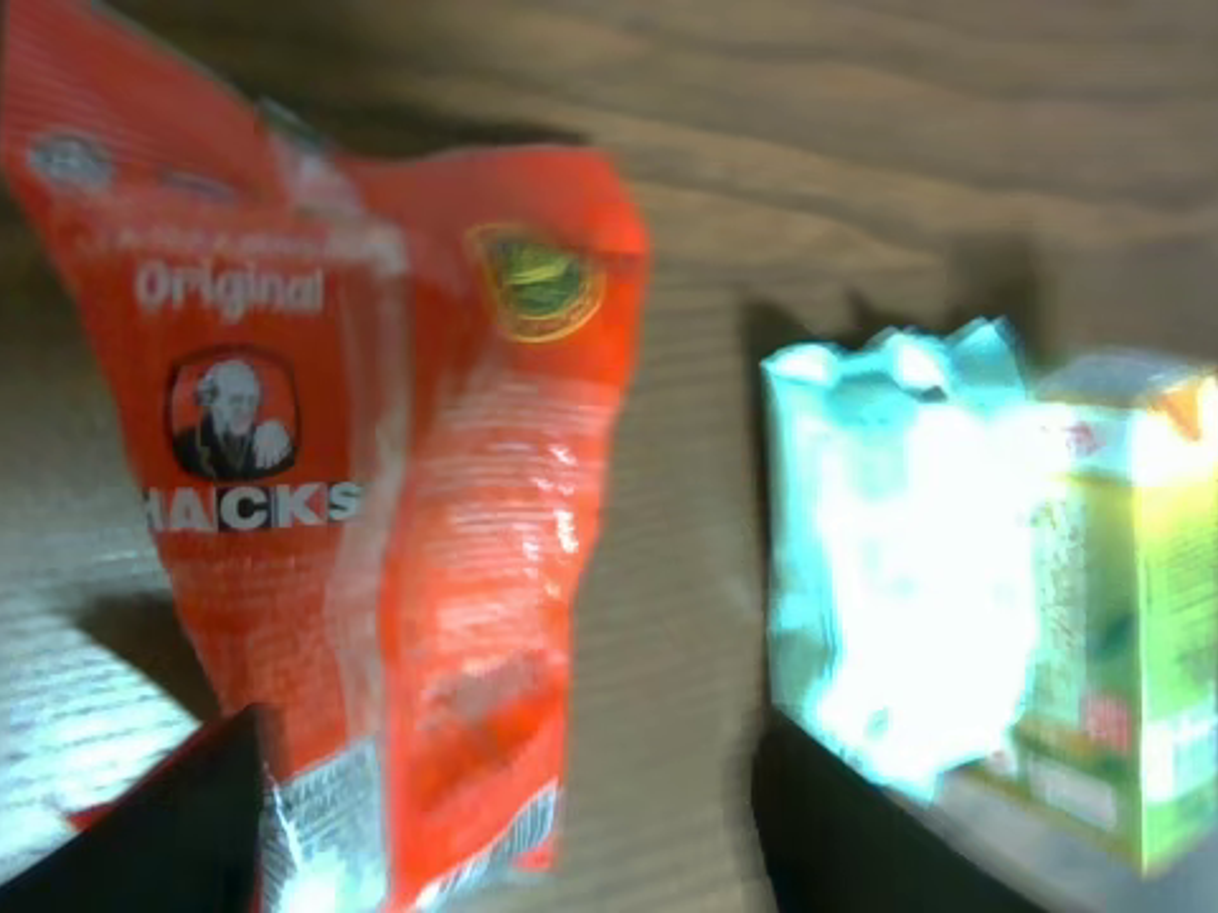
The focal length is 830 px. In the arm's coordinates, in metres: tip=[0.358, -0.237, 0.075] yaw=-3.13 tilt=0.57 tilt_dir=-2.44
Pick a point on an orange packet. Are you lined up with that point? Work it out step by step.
Orange packet: pixel (359, 315)
Spot straight below the gripper: (389, 648)
Error right in the image ≈ -0.005 m
Error up in the image ≈ 0.051 m
Image right, in the arm's axes = (cos(yaw), sin(yaw)) = (cos(-3.13), sin(-3.13)) = (-1.000, -0.012)
Image up, in the arm's axes = (-sin(yaw), cos(yaw)) = (0.012, -1.000)
Move = error right × image right + error up × image up = -0.005 × (-1.000, -0.012) + 0.051 × (0.012, -1.000) = (0.006, -0.051) m
New position = tip + move = (0.358, -0.237) + (0.006, -0.051) = (0.364, -0.288) m
Length of the move = √(0.006² + (-0.051)²) = 0.051 m
Lined up (within 0.02 m)? 0.051 ≥ 0.02, so no
